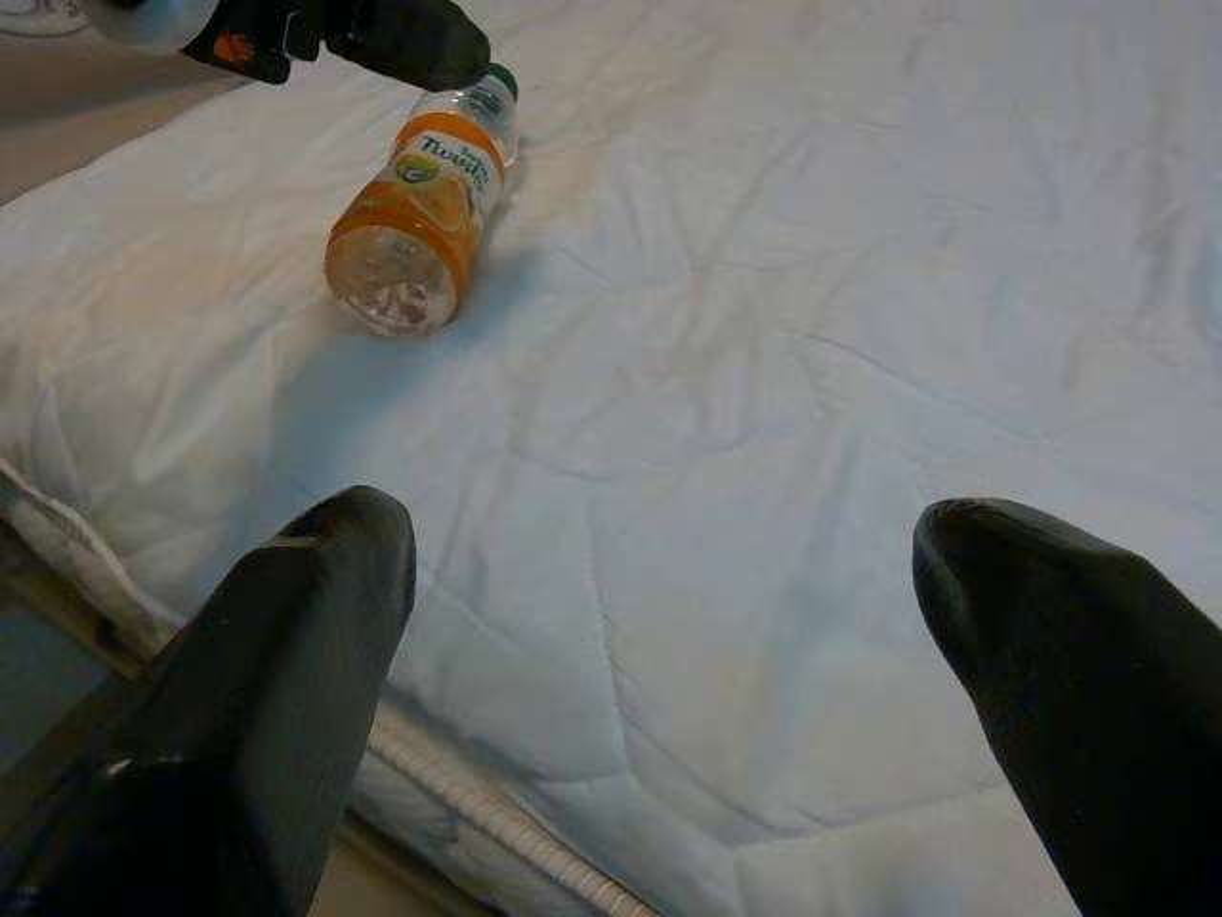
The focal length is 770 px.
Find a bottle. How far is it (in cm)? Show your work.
Position in the image: (405, 239)
Edge pixels: (377, 176), (487, 216)
Size in pixels = sqrt((487 - 377)^2 + (216 - 176)^2) = 117 px
Real size: about 5.1 cm
Distance = focal length * real size / size in pixels = 770 * 5.1 / 117 = 33.6 cm
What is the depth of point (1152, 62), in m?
0.416
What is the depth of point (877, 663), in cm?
22.1
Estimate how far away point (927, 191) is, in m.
0.361
